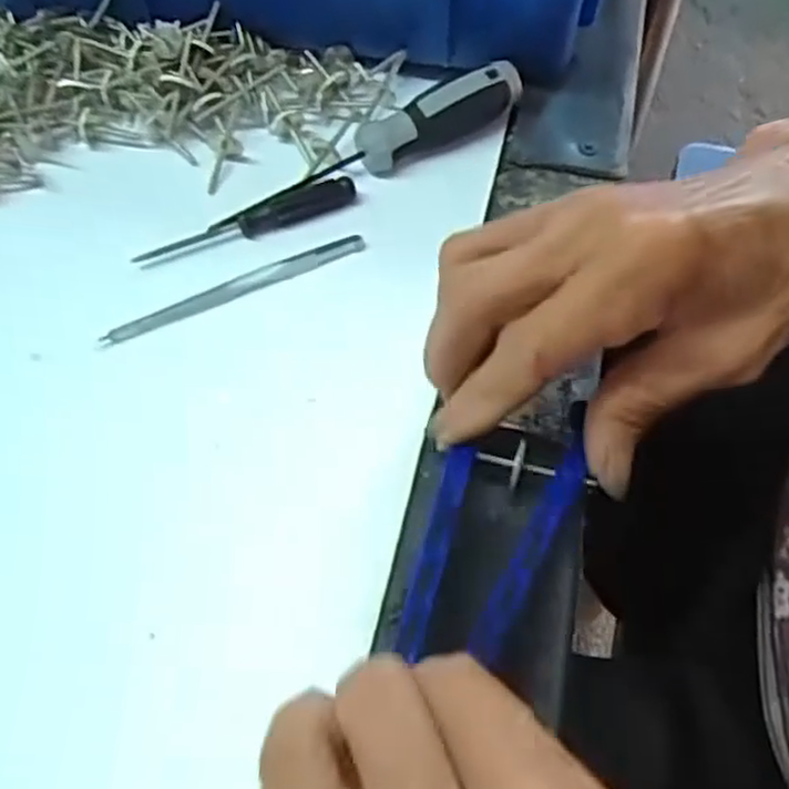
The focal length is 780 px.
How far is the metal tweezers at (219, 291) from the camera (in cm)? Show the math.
Edges: (98, 340), (363, 239)
Real size parallel to the image plane: about 11.0 cm
Size in pixels = sqrt((363 - 98)^2 + (340 - 239)^2) = 284 px
Depth = focal length * real size / size in pixels = 780 * 11.0 / 284 = 30.2 cm
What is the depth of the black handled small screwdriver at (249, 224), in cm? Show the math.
Edges: (132, 262), (354, 187)
Real size parallel to the image plane: about 9.6 cm
Size in pixels = sqrt((354 - 132)^2 + (262 - 187)^2) = 234 px
Depth = focal length * real size / size in pixels = 780 * 9.6 / 234 = 32.0 cm
